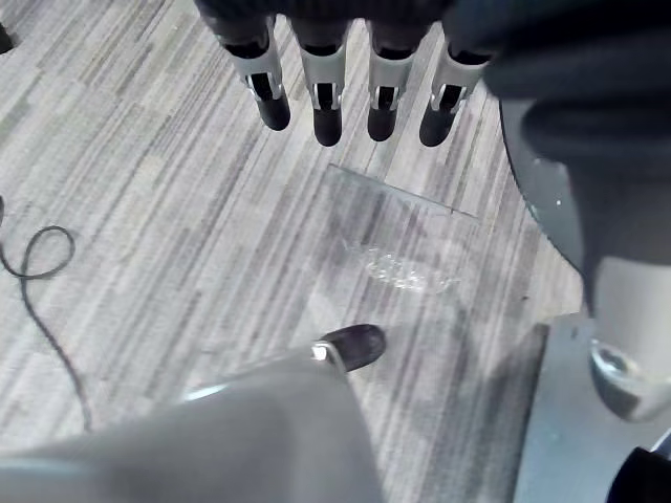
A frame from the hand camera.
**What's the camera depth reading for the floor at pixel (158, 210), in cm? Don't use digits.**
Fifty-six centimetres.

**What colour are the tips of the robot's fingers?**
Black or dark grey

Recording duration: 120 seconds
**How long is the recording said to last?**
The recording is said to last 120 seconds.

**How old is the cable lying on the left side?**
I can't tell the cable's age from a photo.

**What's the range from the camera to the point at (275, 340), in cm? Don't use digits.**
Fifty-two centimetres.

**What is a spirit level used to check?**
Whether a surface is level

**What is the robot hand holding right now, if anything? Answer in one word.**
Nothing

**From this vantage point, how far off is the point at (69, 155), in cm? Don't use digits.**
Fifty-eight centimetres.

**Give the depth of the point at (195, 79) relative to the camera. Report lengths in cm. Don't use digits.**
Sixty-six centimetres.

